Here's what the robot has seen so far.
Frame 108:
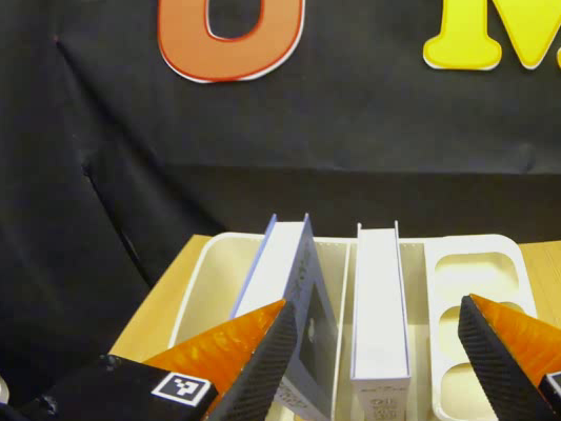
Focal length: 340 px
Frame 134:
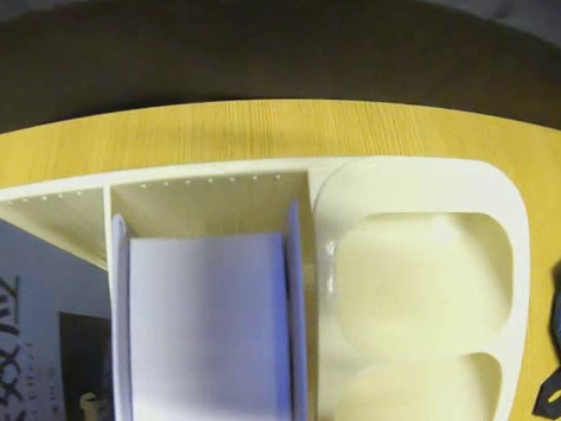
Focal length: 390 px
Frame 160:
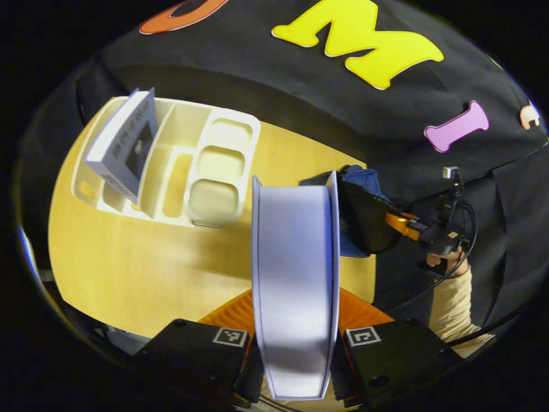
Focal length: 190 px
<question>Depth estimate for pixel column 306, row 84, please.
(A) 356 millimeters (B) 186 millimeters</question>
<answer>A</answer>
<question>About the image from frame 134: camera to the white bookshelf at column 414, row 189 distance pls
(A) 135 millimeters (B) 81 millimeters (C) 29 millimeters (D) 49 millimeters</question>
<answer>A</answer>
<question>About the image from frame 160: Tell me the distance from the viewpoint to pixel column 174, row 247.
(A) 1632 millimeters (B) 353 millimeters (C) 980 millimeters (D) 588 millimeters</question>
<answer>B</answer>
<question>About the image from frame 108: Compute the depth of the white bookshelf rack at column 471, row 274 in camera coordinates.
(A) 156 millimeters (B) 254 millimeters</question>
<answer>B</answer>
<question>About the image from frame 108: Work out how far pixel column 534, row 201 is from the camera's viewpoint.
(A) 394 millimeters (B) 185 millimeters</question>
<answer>A</answer>
